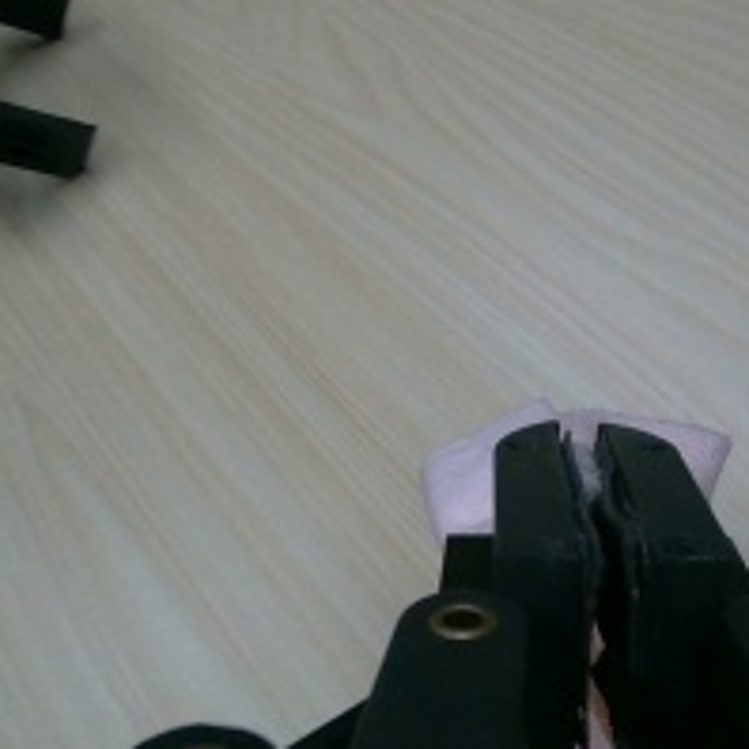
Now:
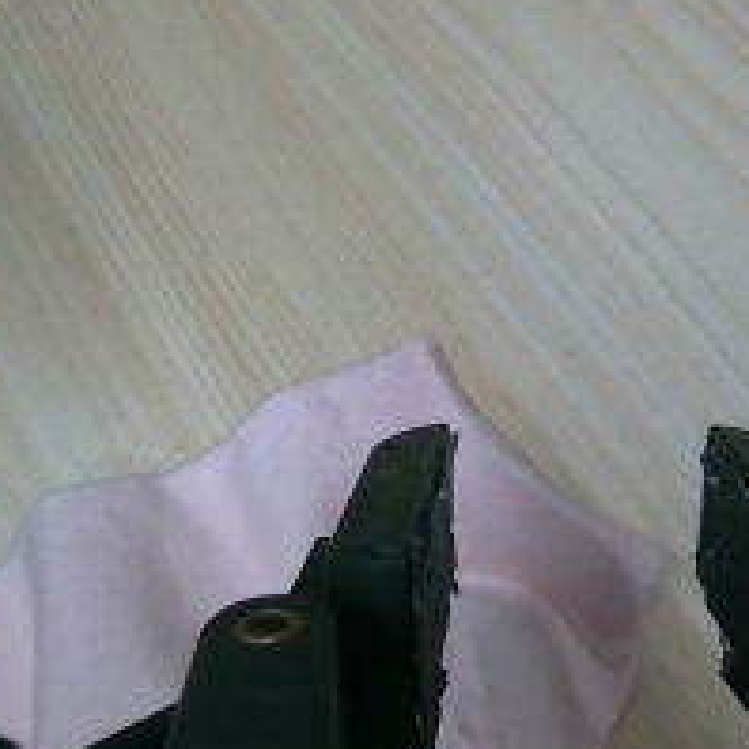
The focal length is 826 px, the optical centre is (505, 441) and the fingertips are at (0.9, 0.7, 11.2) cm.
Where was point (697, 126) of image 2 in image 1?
[586, 239]
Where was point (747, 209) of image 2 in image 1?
[621, 279]
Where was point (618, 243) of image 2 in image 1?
[550, 310]
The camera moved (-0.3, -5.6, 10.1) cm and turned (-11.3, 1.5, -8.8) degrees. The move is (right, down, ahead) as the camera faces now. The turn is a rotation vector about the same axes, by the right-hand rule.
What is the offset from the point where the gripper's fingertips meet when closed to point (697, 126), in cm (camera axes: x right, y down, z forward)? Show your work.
Same point in image 1: (586, 239)
Lens distortion: small
Corrected for the turn = (586, 239) rotated by (11.3, -1.5, 8.8) degrees = (614, 71)
Shift in x = 614 - 697 = -83 px
Pixels from centre = 614 - 505 = 109 px
Depth = (focal length * move right - pixels from centre * move ahead) / shift = (826 * (-0.3) - 109 * 10.1) / (-83) = (-247.8 - 1100.9) / (-83) = -1348.7 / (-83) = 16.2 cm
Right of the camera = (x - centre x) * depth / focal length = (697 - 505) * 16.2 / 826 = 3.8 cm
Down from the camera = (y - centre y) * depth / focal length = (126 - 441) * 16.2 / 826 = -6.2 cm
From the fingertips = (right, down, depth) - fingertips = (3.8, -6.2, 16.2) - (0.9, 0.7, 11.2) = (2.9, -6.9, 5.0) cm
If I closed now, would that point be between the fingertips? no
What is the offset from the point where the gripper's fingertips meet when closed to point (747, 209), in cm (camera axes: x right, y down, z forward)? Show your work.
Same point in image 1: (621, 279)
Lens distortion: small
Corrected for the turn = (621, 279) rotated by (11.3, -1.5, 8.8) degrees = (643, 122)
Shift in x = 643 - 747 = -104 px
Pixels from centre = 643 - 505 = 138 px
Depth = (focal length * move right - pixels from centre * move ahead) / shift = (826 * (-0.3) - 138 * 10.1) / (-104) = (-247.8 - 1393.8) / (-104) = -1641.6 / (-104) = 15.8 cm
Right of the camera = (x - centre x) * depth / focal length = (747 - 505) * 15.8 / 826 = 4.6 cm
Down from the camera = (y - centre y) * depth / focal length = (209 - 441) * 15.8 / 826 = -4.4 cm
From the fingertips = (right, down, depth) - fingertips = (4.6, -4.4, 15.8) - (0.9, 0.7, 11.2) = (3.7, -5.1, 4.6) cm
If I closed now, would that point be between the fingertips? no
